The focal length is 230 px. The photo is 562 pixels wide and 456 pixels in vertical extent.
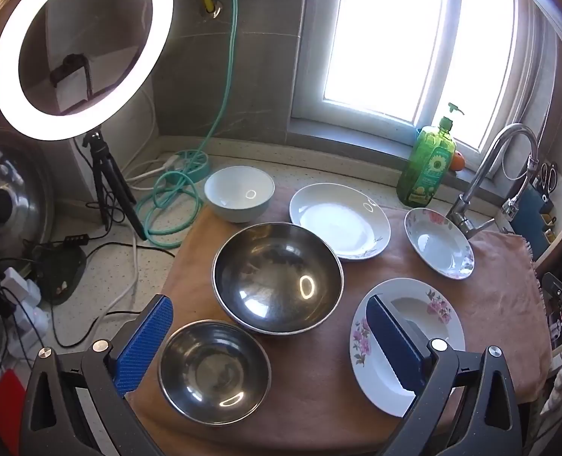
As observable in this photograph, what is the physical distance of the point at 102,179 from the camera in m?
0.307

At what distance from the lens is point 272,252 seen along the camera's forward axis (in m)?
0.289

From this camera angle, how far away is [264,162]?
576mm

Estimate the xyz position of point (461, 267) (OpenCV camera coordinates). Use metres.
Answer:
(0.350, 0.074, 0.342)

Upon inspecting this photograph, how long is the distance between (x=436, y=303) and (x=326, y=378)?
0.202 meters

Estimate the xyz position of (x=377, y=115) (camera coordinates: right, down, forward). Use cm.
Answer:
(28.1, -32.3, 56.9)

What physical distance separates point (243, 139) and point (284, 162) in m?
0.123

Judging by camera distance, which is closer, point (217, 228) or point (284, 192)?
point (217, 228)

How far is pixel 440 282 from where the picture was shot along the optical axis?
0.337 m

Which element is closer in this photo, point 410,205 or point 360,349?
point 360,349

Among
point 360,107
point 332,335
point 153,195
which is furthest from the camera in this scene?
point 360,107

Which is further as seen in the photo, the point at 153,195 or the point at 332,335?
the point at 153,195

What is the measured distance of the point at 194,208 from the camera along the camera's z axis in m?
0.440

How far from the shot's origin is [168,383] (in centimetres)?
16.8

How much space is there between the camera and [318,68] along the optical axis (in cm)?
49.7

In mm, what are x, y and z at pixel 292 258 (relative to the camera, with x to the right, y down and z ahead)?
(14, 39, 291)

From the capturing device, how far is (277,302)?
255mm

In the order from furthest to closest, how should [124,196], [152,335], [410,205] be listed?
1. [410,205]
2. [124,196]
3. [152,335]

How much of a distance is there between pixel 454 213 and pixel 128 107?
2.616ft

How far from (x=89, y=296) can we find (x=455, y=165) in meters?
0.928

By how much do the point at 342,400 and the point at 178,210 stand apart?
16.78 inches

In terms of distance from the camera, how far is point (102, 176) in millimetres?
306

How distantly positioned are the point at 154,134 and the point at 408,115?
29.20 inches
